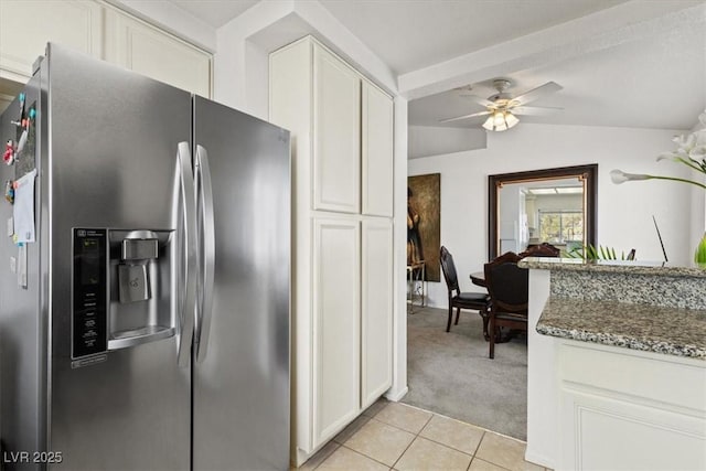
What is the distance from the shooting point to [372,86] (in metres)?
2.18

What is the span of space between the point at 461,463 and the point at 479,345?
1993 mm

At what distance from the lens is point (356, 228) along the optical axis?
2.03 metres

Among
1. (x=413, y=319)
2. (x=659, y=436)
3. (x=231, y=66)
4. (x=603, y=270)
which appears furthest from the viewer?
(x=413, y=319)

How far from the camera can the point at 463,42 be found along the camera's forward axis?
2002mm

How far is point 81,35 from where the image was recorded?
1.34m

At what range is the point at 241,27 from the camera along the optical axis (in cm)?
172

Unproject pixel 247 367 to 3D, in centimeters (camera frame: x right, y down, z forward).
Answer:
(-44, 56, 141)

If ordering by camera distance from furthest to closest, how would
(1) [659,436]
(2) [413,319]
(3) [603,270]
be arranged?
(2) [413,319]
(3) [603,270]
(1) [659,436]

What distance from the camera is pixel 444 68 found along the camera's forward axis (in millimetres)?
2230

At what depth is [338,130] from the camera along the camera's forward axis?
1868 millimetres

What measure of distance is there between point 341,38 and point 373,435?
2292 millimetres

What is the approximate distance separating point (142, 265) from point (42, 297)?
0.83ft

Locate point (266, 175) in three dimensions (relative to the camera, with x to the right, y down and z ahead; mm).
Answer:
(-387, -266, 1500)

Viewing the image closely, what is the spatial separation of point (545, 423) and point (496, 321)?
158 cm

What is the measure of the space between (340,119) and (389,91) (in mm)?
683

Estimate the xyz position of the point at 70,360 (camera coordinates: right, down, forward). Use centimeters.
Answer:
(-78, 34, 93)

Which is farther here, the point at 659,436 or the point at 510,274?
the point at 510,274

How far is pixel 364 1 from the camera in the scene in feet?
5.46

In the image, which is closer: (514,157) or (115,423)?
(115,423)

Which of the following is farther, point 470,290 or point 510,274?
point 470,290

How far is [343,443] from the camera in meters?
1.93

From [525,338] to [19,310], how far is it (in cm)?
423
